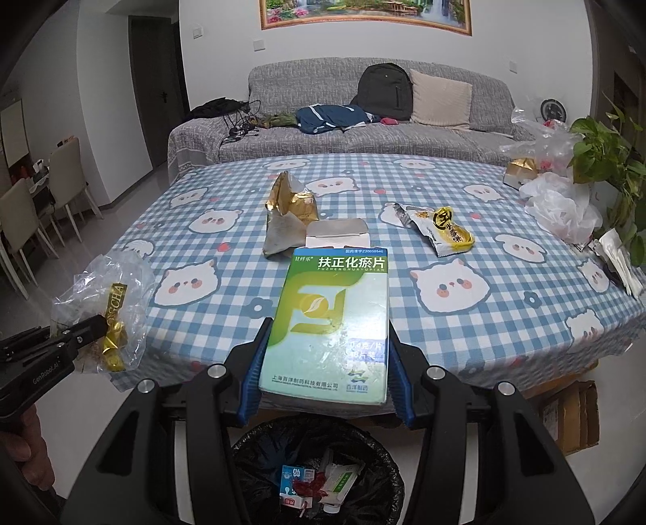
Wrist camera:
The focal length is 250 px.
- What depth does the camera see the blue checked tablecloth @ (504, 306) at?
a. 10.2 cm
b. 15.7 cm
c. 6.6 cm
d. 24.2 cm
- d
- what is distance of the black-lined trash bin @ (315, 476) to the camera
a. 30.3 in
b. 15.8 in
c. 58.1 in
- b
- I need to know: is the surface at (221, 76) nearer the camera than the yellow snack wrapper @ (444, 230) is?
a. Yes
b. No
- b
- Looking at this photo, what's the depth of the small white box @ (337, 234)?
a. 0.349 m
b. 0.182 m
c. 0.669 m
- b
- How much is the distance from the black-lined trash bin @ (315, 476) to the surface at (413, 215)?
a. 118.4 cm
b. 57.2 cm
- b
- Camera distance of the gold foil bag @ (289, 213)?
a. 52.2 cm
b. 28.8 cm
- b
